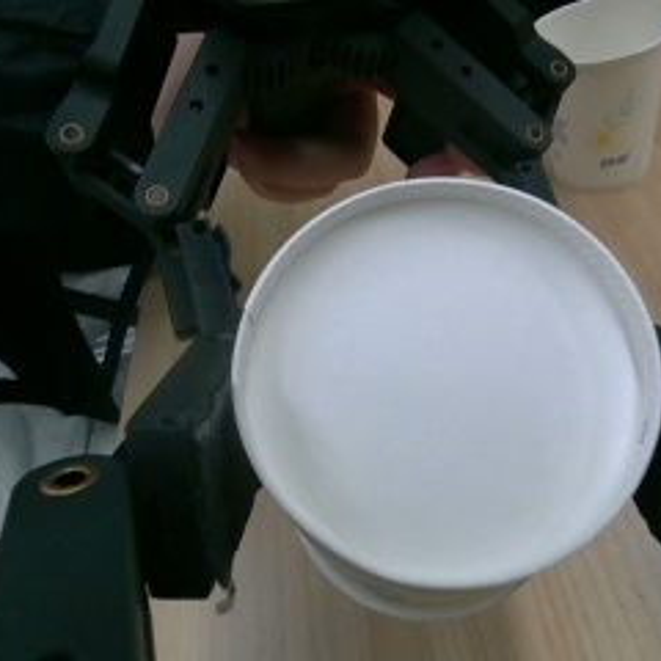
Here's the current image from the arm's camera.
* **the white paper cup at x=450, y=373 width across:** 5.4 centimeters
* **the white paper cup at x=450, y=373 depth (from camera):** 8.1 centimeters
